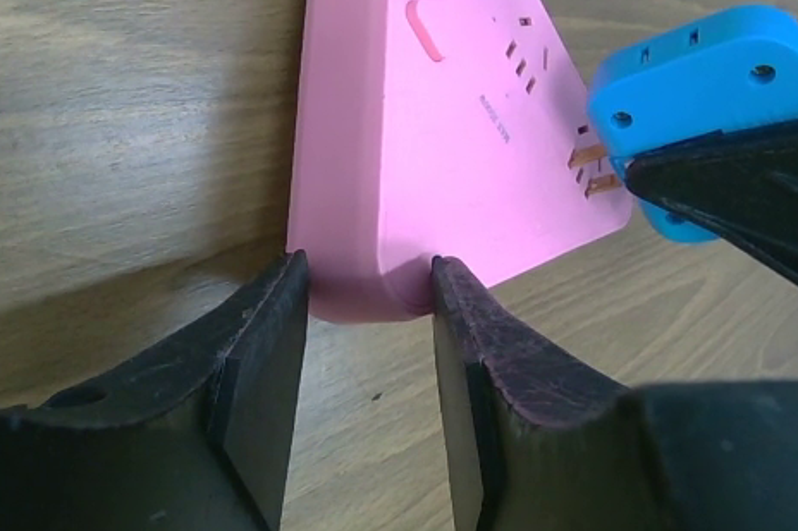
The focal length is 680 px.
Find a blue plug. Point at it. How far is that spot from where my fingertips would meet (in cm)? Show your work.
Where the fingertips would meet: pixel (368, 266), depth ≈ 14.9 cm
Blue plug: pixel (731, 71), depth ≈ 16.2 cm
Ahead = object depth − fingertip depth = 16.2 − 14.9 = 1.3 cm
Right of the fingertips ≈ 8.8 cm
Down from the fingertips ≈ -4.6 cm
Total distance = √(ahead² + right² + down²) = √(1.3² + 8.8² + (-4.6)²) = 10.0 cm
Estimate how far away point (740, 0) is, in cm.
36.3
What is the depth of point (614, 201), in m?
0.226
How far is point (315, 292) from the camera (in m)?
0.147
